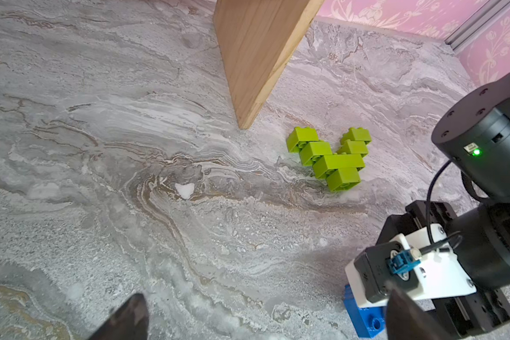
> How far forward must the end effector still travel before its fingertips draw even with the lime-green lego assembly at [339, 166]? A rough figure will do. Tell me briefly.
Still 27 centimeters.
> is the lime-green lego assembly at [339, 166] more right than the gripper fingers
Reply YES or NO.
YES.
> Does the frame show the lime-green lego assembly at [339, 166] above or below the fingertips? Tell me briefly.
The lime-green lego assembly at [339, 166] appears above the fingertips in the frame.
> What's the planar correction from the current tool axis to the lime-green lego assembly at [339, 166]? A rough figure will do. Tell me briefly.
Go 9 centimeters right and 12 centimeters down.
